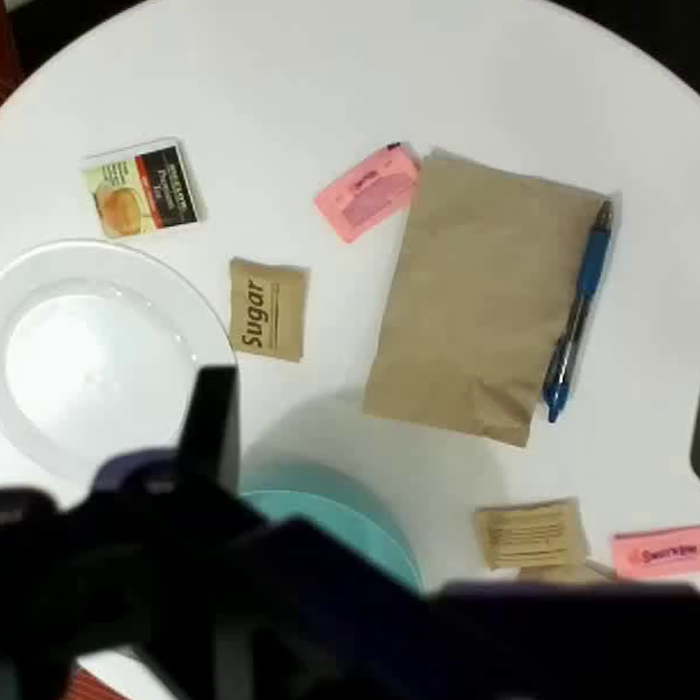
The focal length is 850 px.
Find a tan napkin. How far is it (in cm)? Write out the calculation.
Location: (484, 299)
Edge pixels: (446, 427), (514, 174)
Apparent span = √((514 − 446)² + (427 − 174)²) = 262 px
True span ≈ 15.5 cm
Depth = focal length × true span / apparent span = 850 × 15.5 / 262 = 50.3 cm
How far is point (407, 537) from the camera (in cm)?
57.1
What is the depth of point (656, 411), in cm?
51.2
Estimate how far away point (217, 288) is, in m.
0.52
